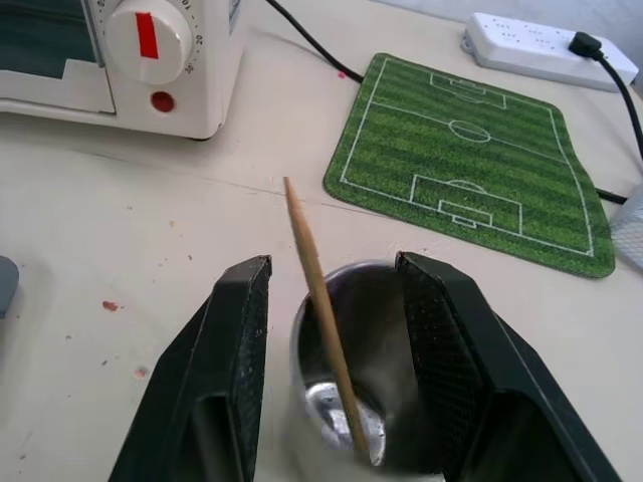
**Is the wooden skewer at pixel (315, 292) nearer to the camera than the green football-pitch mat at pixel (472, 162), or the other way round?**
The nearer one is the wooden skewer.

